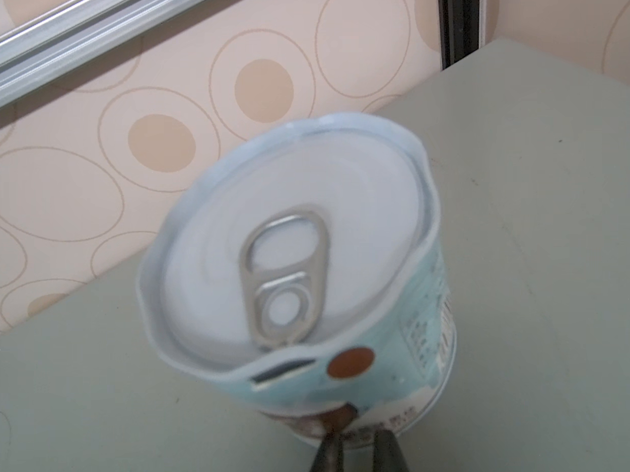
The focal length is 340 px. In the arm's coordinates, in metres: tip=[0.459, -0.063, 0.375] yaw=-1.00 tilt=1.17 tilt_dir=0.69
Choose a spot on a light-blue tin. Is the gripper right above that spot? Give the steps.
Light-blue tin: pixel (370, 376)
Going straight down, the gripper lands at: (354, 449)
Gap right in the image ≈ 0.013 m
Gap up in the image ≈ 0.006 m
Image right, in the arm's axes = (cos(yaw), sin(yaw)) = (cos(-1.00), sin(-1.00)) = (0.540, -0.841)
Image up, in the arm's axes = (-sin(yaw), cos(yaw)) = (0.841, 0.540)
Move = gap right * image right + gap up * image up = 0.013 * (0.540, -0.841) + 0.006 * (0.841, 0.540) = (0.012, -0.008) m
Target = tip + move = (0.459, -0.063) + (0.012, -0.008) = (0.471, -0.071) m
Length of the move = sqrt(0.012^2 + (-0.008)^2) = 0.014 m
Lined up (within 0.02 m)? 0.014 < 0.02, so yes
